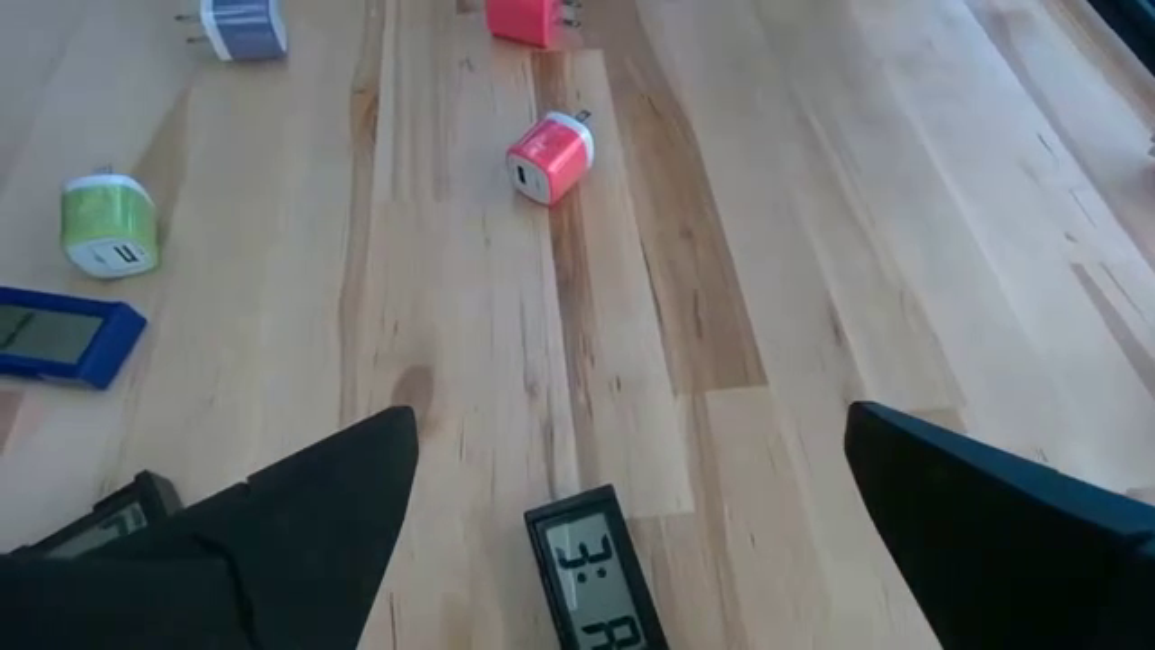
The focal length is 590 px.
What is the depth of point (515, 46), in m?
0.360
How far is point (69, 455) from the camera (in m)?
0.227
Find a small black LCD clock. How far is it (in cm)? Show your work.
Position in the image: (603, 612)
Endpoints: (548, 596), (639, 566)
Size in pixels = sqrt((639 - 548)**2 + (596 - 566)**2) = 96 px
Actual size ~ 3.3 cm
Depth = focal length * actual size / size in pixels = 590 * 3.3 / 96 = 20.3 cm
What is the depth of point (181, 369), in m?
0.246
